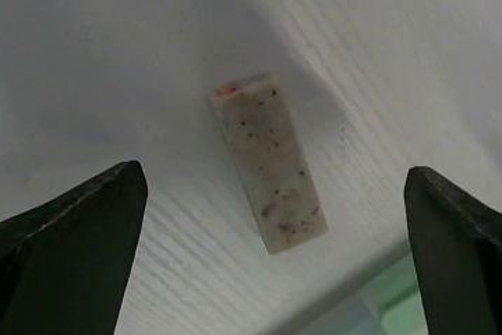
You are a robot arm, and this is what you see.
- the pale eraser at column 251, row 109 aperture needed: 20mm.
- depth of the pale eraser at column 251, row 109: 156mm.
